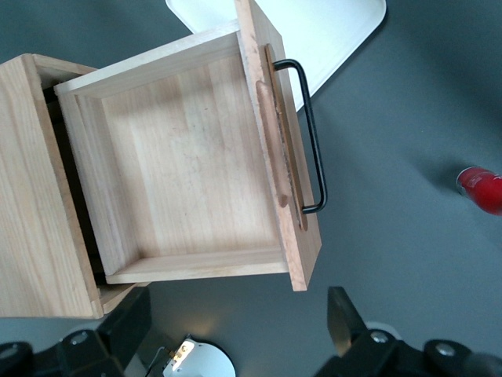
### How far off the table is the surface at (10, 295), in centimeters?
34.0 centimetres

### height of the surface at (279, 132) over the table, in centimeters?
27.7 centimetres

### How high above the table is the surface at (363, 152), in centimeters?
0.0 centimetres

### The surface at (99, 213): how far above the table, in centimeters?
26.9 centimetres

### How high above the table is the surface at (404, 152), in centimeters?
0.0 centimetres

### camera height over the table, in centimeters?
59.4 centimetres

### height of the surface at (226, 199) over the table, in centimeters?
20.3 centimetres

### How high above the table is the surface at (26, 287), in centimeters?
34.0 centimetres

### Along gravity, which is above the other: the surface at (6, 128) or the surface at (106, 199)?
the surface at (6, 128)

